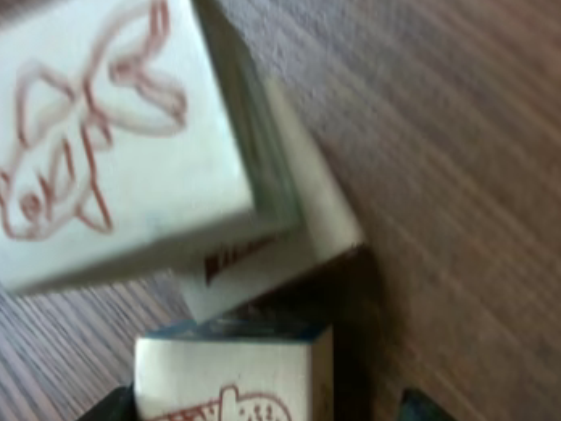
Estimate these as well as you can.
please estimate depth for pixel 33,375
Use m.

0.122 m

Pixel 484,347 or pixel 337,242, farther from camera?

pixel 484,347

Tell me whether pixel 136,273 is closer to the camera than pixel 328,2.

yes

